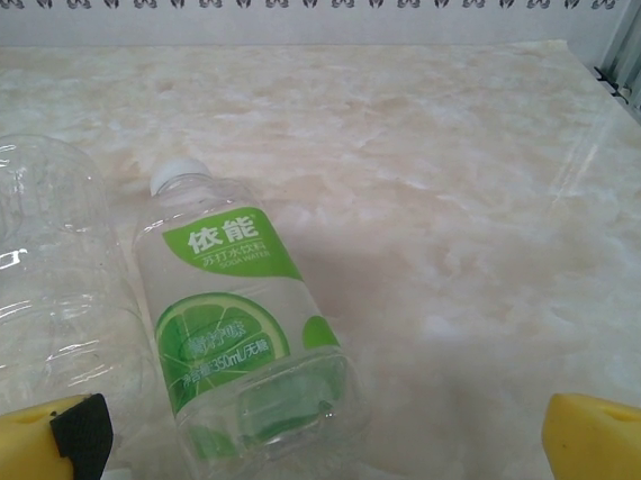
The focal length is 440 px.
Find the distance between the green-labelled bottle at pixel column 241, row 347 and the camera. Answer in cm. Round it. 13 centimeters
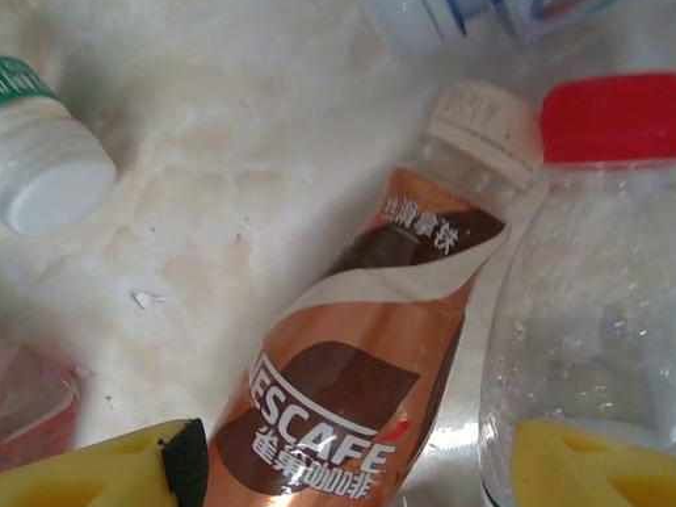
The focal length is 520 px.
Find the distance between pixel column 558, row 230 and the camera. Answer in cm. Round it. 13 centimeters
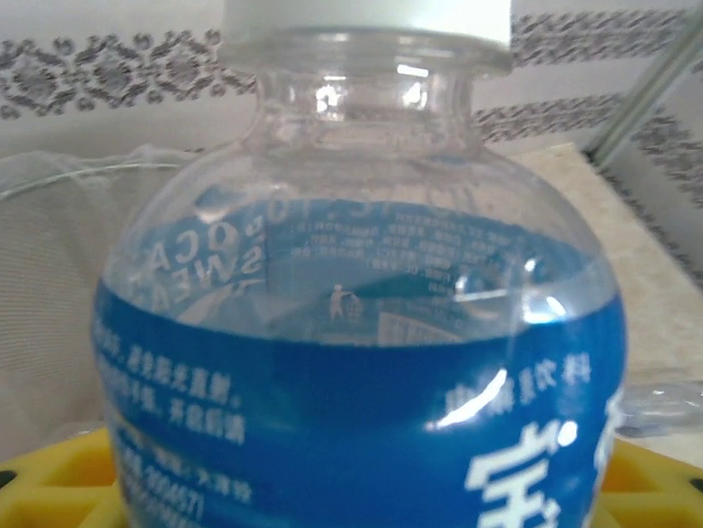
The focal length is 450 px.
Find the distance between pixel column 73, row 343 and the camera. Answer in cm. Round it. 30 centimeters
